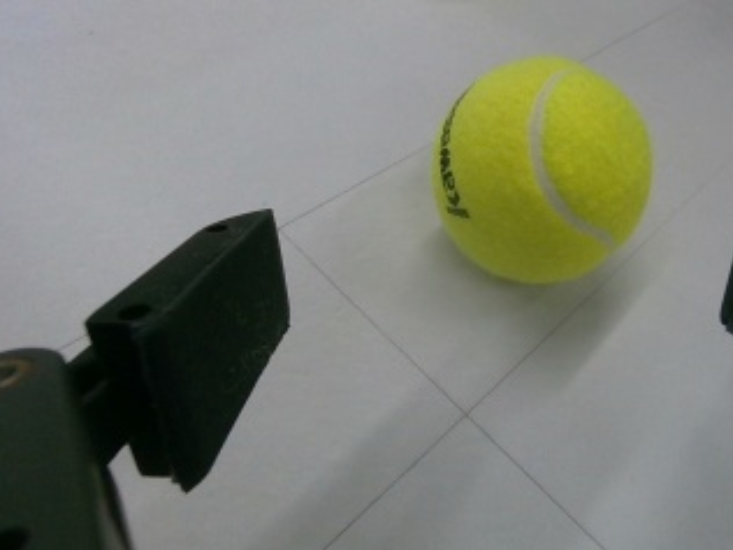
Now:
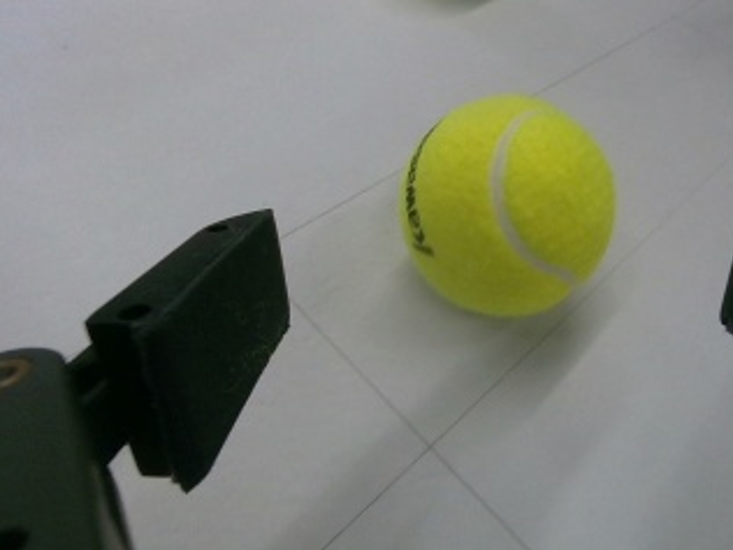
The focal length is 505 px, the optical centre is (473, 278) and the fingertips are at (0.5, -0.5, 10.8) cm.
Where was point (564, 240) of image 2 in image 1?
[604, 198]
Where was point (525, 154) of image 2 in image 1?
[563, 110]
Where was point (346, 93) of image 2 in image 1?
[370, 74]
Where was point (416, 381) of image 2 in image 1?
[450, 350]
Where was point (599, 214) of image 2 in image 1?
[638, 172]
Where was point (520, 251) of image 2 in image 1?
[560, 209]
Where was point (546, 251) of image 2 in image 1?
[586, 209]
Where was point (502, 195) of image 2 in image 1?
[541, 151]
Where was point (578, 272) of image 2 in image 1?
[616, 234]
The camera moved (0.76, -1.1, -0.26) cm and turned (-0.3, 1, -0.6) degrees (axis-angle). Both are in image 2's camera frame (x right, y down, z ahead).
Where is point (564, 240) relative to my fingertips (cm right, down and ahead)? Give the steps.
In image 1: (604, 198)
Lens distortion: small
With the camera's turn undone = (604, 198) rotated by (0.3, -1, 0.6) degrees = (596, 197)
Disparity in y = 197 - 240 = -43 px
Pixels from centre = 197 - 278 = -81 px
Depth = (focal length * move down - pixels from centre * move ahead) / disparity = (505 * (-1.1) - (-81) * (-0.26)) / (-43) = (-555.5 - 21.06) / (-43) = -576.56 / (-43) = 13.4 cm
Right of the camera = (x - centre x) * depth / focal length = (564 - 473) * 13.4 / 505 = 2.4 cm
Down from the camera = (y - centre y) * depth / focal length = (240 - 278) * 13.4 / 505 = -1.0 cm
From the fingertips = (right, down, depth) - fingertips = (2.4, -1.0, 13.4) - (0.5, -0.5, 10.8) = (1.9, -0.5, 2.6) cm
Would the fingertips close on that exact spot? no
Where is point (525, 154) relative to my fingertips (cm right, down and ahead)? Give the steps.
In image 1: (563, 110)
Lens distortion: small
With the camera's turn undone = (563, 110) rotated by (0.3, -1, 0.6) degrees = (556, 108)
Disparity in y = 108 - 154 = -46 px
Pixels from centre = 108 - 278 = -170 px
Depth = (focal length * move down - pixels from centre * move ahead) / disparity = (505 * (-1.1) - (-170) * (-0.26)) / (-46) = (-555.5 - 44.2) / (-46) = -599.7 / (-46) = 13.0 cm
Right of the camera = (x - centre x) * depth / focal length = (525 - 473) * 13.0 / 505 = 1.3 cm
Down from the camera = (y - centre y) * depth / focal length = (154 - 278) * 13.0 / 505 = -3.2 cm
From the fingertips = (right, down, depth) - fingertips = (1.3, -3.2, 13.0) - (0.5, -0.5, 10.8) = (0.8, -2.7, 2.2) cm
Would the fingertips close on that exact spot? no
